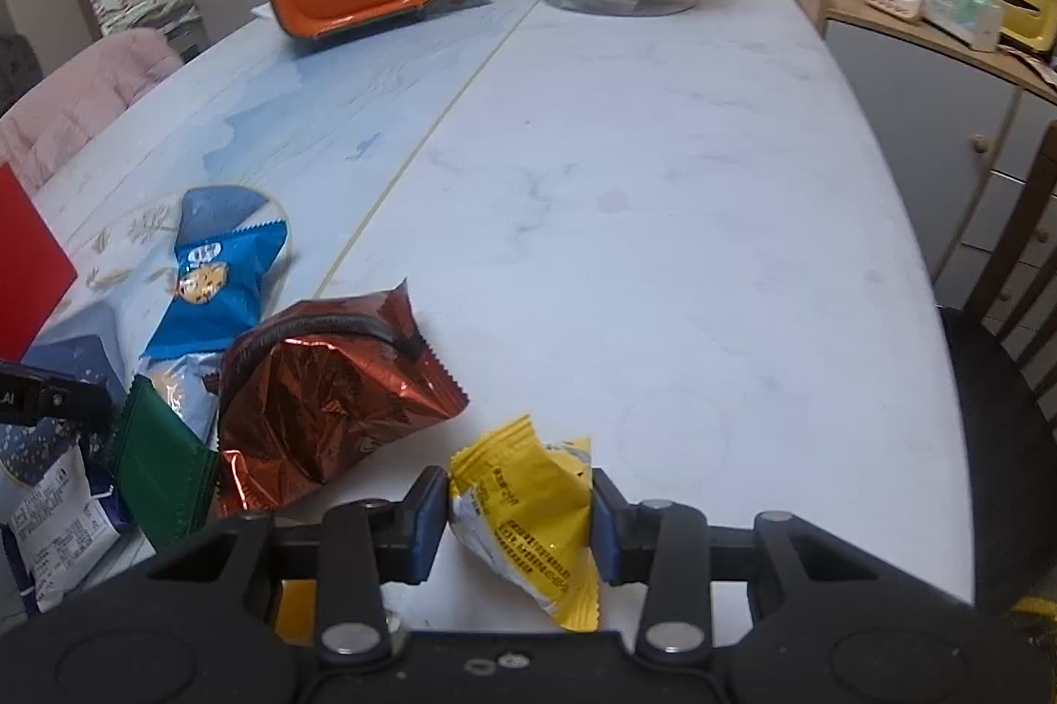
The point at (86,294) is 0 mm above the work surface.
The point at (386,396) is 46 mm above the work surface.
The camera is 177 mm above the work surface.
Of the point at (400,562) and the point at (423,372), the point at (423,372) is lower.
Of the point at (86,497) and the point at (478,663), the point at (86,497) is lower.
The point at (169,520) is 32 mm above the work surface.
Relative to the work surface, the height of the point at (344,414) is 40 mm.
